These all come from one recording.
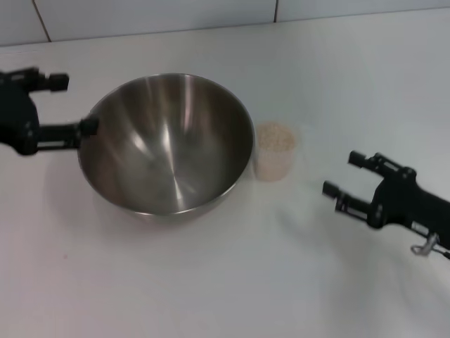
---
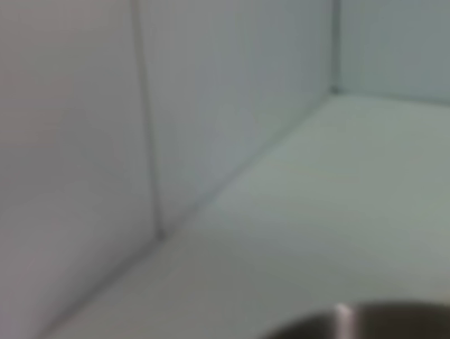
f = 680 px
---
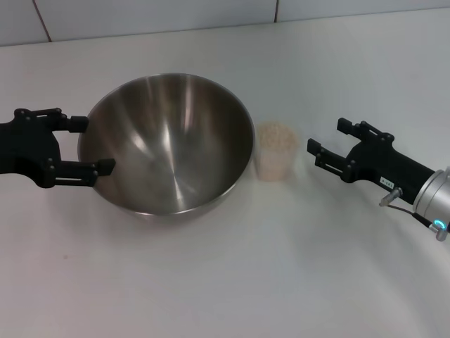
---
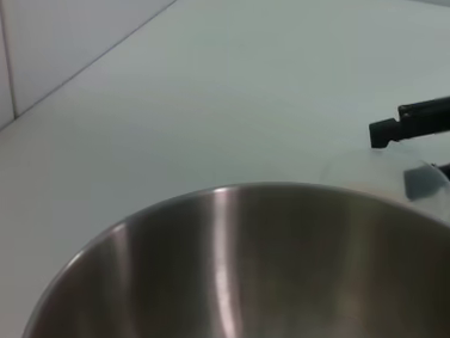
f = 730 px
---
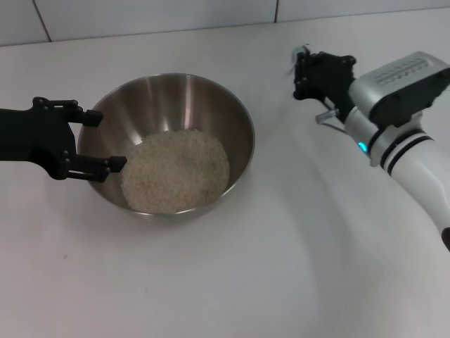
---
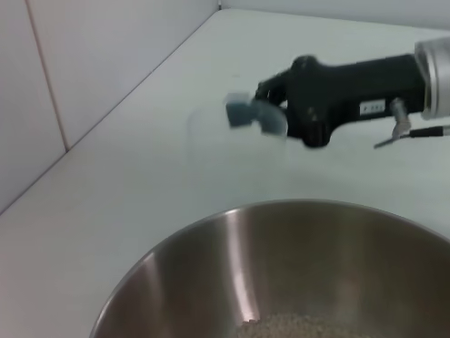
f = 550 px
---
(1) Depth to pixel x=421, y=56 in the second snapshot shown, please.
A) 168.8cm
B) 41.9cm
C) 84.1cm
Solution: C
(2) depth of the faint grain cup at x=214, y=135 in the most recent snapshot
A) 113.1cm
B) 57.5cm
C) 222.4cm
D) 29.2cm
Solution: B
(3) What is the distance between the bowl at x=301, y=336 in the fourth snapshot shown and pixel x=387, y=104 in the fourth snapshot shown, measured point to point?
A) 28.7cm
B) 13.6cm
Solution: A
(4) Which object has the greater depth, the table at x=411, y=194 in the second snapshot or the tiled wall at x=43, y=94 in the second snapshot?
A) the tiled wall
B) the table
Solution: B
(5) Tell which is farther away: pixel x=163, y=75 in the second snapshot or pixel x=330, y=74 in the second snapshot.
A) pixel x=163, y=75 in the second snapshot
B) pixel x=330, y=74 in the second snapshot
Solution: B
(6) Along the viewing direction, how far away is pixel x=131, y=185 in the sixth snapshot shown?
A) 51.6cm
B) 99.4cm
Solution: A
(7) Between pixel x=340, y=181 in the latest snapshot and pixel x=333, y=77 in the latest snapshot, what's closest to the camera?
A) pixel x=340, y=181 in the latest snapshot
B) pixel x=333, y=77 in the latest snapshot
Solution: B
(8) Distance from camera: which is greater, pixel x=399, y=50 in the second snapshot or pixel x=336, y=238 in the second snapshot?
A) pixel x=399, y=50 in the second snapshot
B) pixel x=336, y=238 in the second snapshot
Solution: A
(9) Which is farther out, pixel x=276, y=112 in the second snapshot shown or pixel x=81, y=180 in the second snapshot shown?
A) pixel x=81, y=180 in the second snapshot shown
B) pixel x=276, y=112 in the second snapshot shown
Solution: B
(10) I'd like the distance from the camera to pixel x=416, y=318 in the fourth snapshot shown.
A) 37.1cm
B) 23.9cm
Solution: A
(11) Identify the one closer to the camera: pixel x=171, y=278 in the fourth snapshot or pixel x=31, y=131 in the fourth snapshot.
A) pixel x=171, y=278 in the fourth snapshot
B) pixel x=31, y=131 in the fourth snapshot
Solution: A
